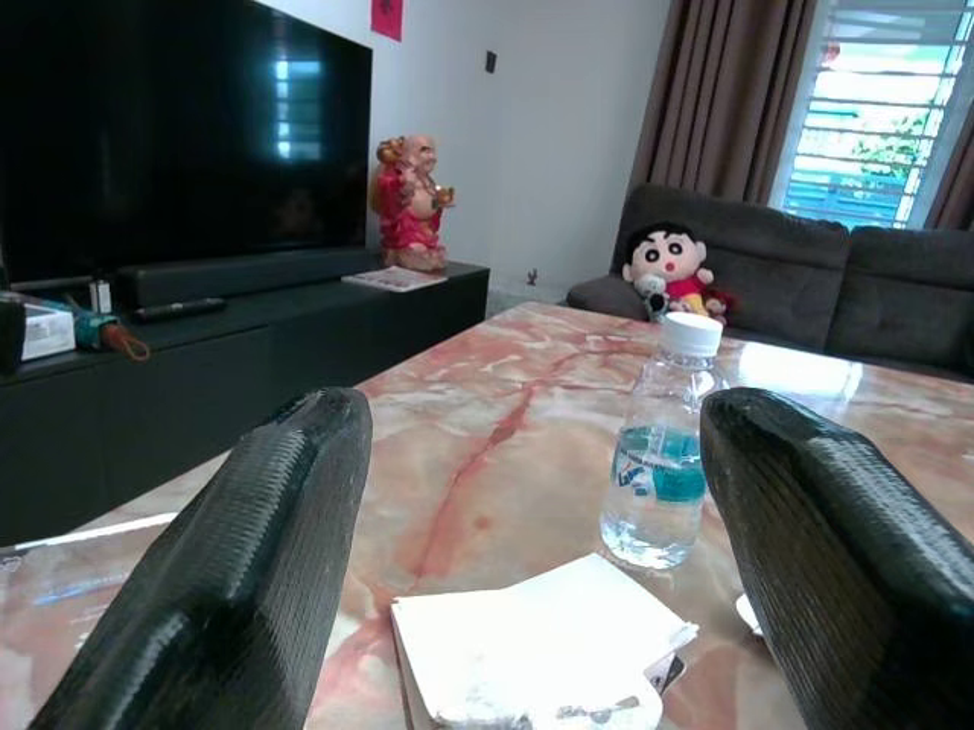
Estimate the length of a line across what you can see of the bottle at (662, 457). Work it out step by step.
Physical size ≈ 13.5 cm
Edges: (640, 566), (691, 316)
Apparent size = √((691 − 640)² + (566 − 316)²) = 255 px
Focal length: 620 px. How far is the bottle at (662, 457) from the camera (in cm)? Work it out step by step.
Depth = focal length × physical size ÷ apparent size = 620 × 13.5 ÷ 255 = 32.8 cm
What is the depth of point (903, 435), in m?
0.58
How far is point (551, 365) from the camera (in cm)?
66.3
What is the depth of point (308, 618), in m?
0.07
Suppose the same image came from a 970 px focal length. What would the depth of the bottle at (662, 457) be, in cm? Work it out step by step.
Depth = focal length × physical size ÷ apparent size = 970 × 13.5 ÷ 255 = 51.4 cm
